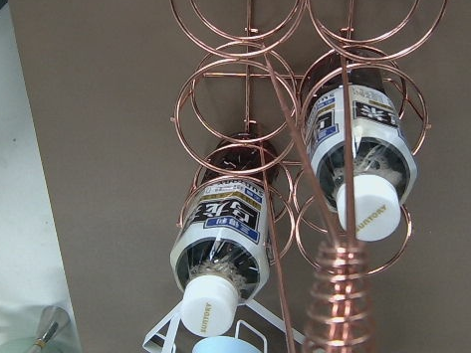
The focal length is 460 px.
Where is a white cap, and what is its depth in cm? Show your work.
Position in the image: (209, 302)
Edges: (182, 300), (235, 311)
Size in the image = √((235 − 182)² + (311 − 300)²) = 54 px
Actual size ≈ 3.2 cm
Distance from the camera = focal length × actual size ÷ size in the image = 460 × 3.2 ÷ 54 = 27.3 cm
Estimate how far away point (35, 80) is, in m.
0.44
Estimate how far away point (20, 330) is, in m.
0.70
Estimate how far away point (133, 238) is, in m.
0.50
